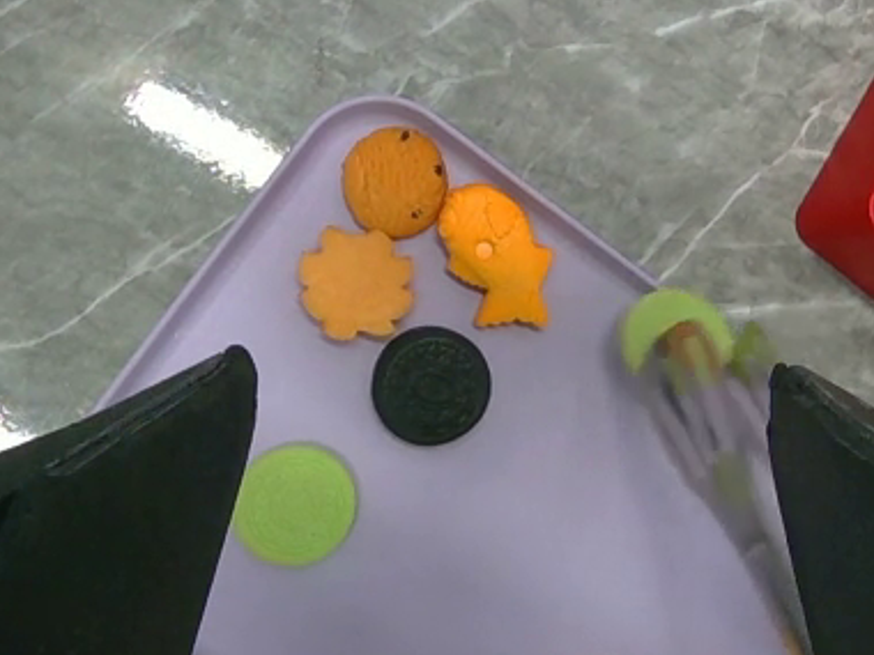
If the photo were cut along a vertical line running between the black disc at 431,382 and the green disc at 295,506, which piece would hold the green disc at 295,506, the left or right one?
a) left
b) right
a
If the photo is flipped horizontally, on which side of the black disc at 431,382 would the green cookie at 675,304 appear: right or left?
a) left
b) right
a
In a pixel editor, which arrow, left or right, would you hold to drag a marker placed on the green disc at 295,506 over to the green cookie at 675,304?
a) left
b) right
b
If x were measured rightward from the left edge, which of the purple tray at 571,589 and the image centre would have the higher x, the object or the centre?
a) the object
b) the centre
a
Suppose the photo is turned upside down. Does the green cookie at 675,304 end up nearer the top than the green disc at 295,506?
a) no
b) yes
a
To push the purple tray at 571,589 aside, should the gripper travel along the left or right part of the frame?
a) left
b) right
b
